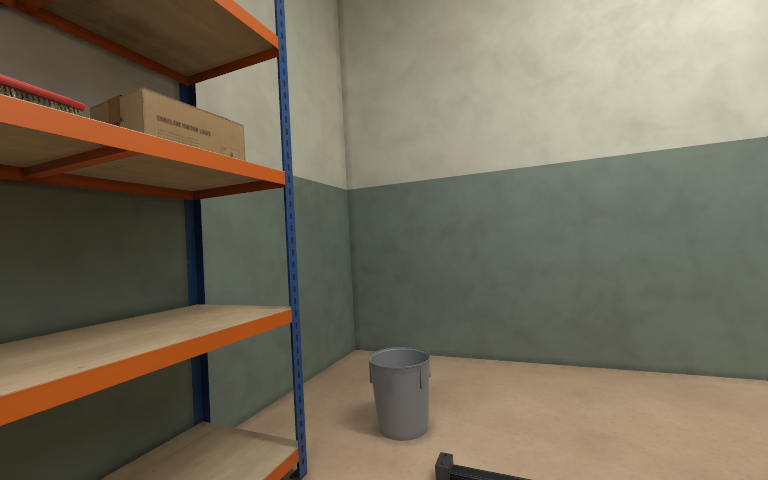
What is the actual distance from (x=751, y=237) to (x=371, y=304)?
6.440 ft

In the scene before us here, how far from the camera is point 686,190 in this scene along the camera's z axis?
166.5 centimetres

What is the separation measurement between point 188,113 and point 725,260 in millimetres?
2263

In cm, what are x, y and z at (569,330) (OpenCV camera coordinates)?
(100.2, 48.9, 186.1)

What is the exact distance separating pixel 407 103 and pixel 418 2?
63.1 cm

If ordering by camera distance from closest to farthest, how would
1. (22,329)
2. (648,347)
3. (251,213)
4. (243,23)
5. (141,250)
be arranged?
1. (22,329)
2. (243,23)
3. (141,250)
4. (251,213)
5. (648,347)

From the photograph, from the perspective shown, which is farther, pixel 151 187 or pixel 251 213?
pixel 251 213

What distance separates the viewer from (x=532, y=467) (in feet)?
3.456

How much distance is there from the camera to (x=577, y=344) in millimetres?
1846

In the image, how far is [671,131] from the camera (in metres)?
1.688

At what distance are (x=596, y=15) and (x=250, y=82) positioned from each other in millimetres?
1800

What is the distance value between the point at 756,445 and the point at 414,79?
2236 mm

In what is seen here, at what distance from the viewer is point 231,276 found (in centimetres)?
141.7

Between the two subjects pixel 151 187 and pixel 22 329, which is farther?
pixel 151 187

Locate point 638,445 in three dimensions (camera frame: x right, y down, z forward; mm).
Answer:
(837, 676, 1134)

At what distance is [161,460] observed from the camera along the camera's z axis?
1.023 metres

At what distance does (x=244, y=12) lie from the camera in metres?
0.946

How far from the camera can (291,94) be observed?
186.4 centimetres

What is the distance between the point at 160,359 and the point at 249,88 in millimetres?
1302

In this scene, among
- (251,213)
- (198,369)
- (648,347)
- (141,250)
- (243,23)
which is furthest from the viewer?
(648,347)

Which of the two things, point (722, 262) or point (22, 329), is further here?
point (722, 262)

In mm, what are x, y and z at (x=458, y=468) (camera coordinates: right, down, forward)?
(218, 667, 1006)

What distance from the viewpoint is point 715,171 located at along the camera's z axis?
162.3 cm
